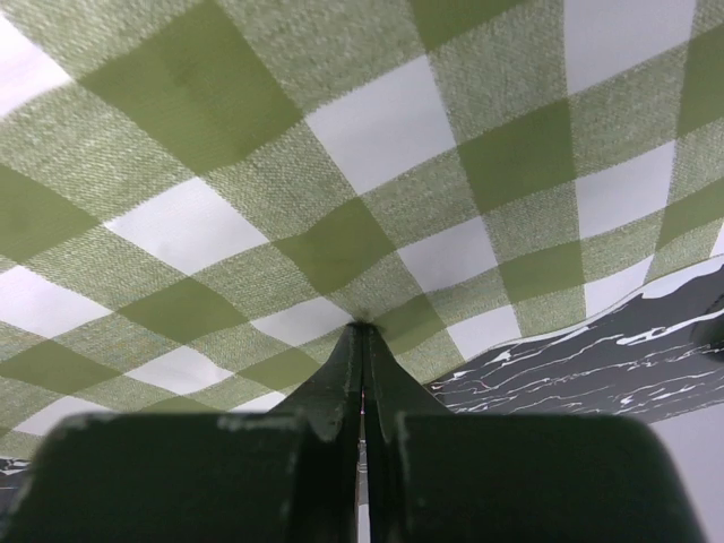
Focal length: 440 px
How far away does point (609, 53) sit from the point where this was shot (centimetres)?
Relative to the camera, point (609, 53) sits at a depth of 8.5 cm.
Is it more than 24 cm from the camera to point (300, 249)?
No.
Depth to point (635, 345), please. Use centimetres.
The estimated depth of point (635, 345) from the camera is 21.6 cm.
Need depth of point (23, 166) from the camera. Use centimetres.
The estimated depth of point (23, 166) from the camera is 8.0 cm.
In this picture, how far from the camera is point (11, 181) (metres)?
From the lens, point (11, 181) is about 0.082 m away.
